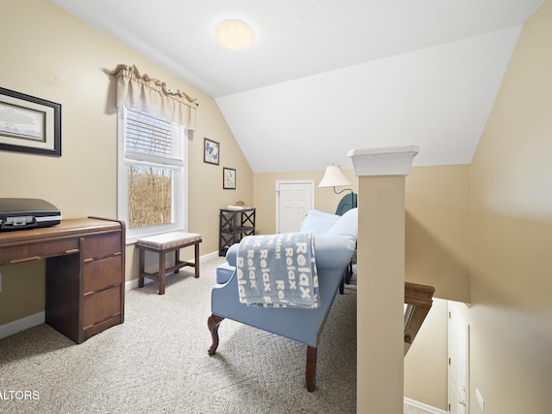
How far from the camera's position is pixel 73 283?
4.91 feet

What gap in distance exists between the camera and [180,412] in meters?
1.06

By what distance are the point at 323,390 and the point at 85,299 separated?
1.67m

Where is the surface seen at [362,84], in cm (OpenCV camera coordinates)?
(109, -157, 293)

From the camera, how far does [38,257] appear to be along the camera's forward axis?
126cm

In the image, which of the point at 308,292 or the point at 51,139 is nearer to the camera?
the point at 308,292

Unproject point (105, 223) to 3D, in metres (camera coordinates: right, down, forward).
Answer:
(-1.35, 0.13, 1.66)

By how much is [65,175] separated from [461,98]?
4.19 metres

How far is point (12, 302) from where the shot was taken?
5.02ft

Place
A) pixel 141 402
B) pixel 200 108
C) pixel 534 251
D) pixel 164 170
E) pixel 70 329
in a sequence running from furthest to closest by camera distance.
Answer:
pixel 200 108, pixel 164 170, pixel 534 251, pixel 70 329, pixel 141 402

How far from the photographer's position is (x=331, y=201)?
4220 millimetres

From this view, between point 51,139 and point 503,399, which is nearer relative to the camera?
point 51,139

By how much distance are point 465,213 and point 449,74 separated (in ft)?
6.08

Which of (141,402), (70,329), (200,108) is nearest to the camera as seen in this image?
(141,402)

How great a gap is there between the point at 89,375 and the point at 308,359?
1.26 m

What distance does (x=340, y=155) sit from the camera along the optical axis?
3.90 meters

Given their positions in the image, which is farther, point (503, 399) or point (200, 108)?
point (200, 108)

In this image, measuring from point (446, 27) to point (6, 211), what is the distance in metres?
3.75

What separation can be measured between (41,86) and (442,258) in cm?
493

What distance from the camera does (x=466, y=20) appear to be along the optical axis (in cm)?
212

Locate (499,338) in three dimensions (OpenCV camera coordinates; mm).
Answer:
(2095, 1248, 2258)

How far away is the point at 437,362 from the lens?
399 cm

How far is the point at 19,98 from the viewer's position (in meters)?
1.54
